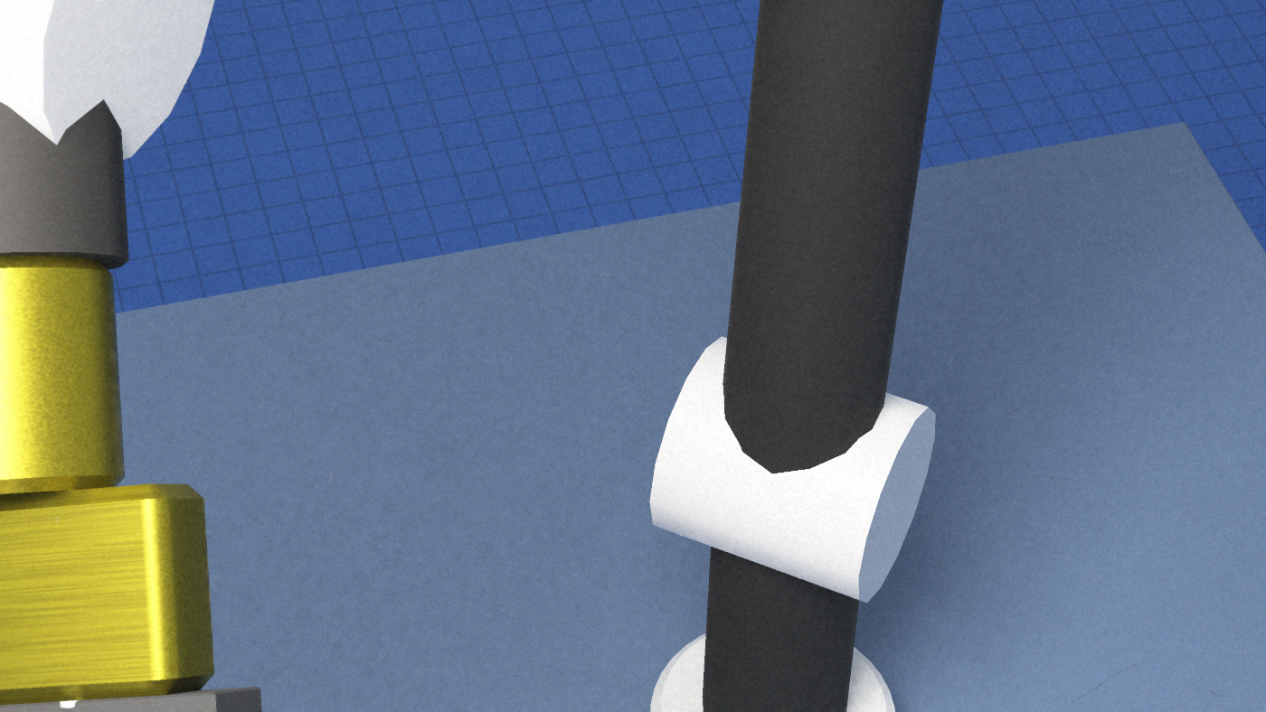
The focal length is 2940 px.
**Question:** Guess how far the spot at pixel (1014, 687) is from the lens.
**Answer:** 1216 millimeters.

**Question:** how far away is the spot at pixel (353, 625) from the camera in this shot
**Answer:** 1233 millimeters.

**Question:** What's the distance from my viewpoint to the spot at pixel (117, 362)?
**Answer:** 661 millimeters.

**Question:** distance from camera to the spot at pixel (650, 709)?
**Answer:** 1166 millimeters.

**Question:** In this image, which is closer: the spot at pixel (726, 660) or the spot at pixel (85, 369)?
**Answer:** The spot at pixel (85, 369).

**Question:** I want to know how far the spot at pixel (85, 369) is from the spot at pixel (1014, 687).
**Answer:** 649 millimeters.

